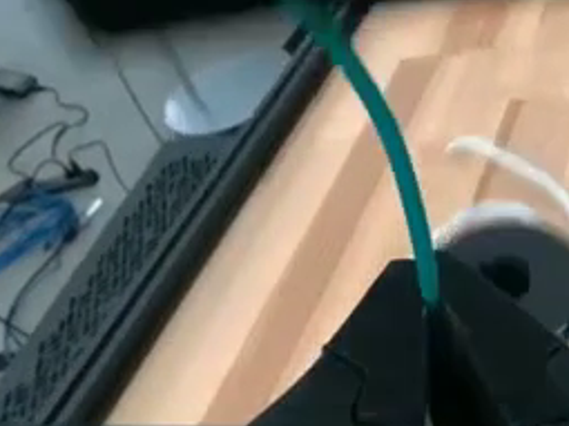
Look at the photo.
Question: Please tell me the depth of pixel (1, 277) as seen from the camera. Use m. Just the number.
Answer: 1.85

Question: Please tell me the depth of pixel (217, 364) as seen from the camera. Use m. Just the number.
Answer: 0.36

Question: Please tell me the depth of pixel (23, 284) as seen from the camera. Use m. Just the number.
Answer: 1.79

Question: Please tell me the depth of pixel (420, 288) as seen from the camera. Use m. Just the number.
Answer: 0.09

Question: Please tell me the depth of pixel (442, 206) as seen from the camera. Use m. Just the number.
Answer: 0.38

